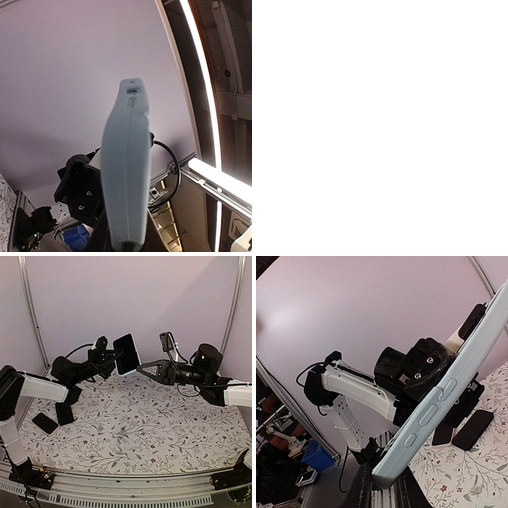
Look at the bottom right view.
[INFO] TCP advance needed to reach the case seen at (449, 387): 0.007 metres
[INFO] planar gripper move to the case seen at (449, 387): right: 0.030 metres, then up: 0.051 metres
